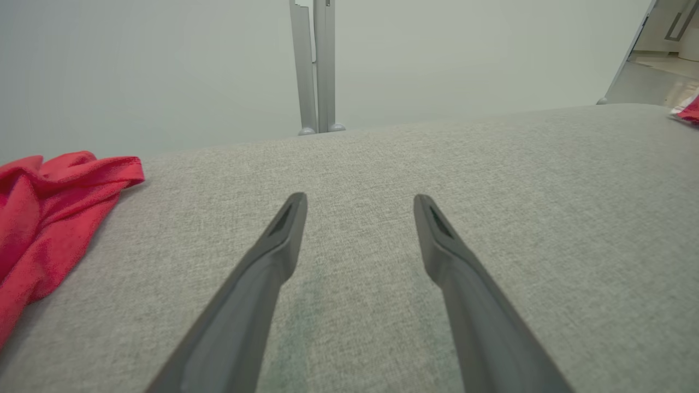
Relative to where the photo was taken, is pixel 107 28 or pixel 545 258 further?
pixel 107 28

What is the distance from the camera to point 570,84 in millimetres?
771

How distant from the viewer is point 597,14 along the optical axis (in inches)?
26.25

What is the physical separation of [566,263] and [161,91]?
1.899 feet

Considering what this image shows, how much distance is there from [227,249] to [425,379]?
10.4cm

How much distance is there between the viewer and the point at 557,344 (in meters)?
0.10

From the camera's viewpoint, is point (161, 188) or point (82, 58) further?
point (82, 58)

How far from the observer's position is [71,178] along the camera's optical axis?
140 millimetres

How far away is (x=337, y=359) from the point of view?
9.3 centimetres

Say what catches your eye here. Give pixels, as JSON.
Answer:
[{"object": "crumpled red cloth", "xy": [48, 218]}]

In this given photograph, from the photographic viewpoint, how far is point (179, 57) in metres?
0.44

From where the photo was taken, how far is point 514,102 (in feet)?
2.39

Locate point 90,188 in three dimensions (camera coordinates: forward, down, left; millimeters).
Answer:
(152, 1, 154)

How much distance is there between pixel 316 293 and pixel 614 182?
0.744 ft

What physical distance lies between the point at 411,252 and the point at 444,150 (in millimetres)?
127

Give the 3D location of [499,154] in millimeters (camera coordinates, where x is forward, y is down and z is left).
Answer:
(221, -28, -125)

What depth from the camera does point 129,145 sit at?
481 millimetres

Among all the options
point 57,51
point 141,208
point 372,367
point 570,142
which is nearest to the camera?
point 372,367
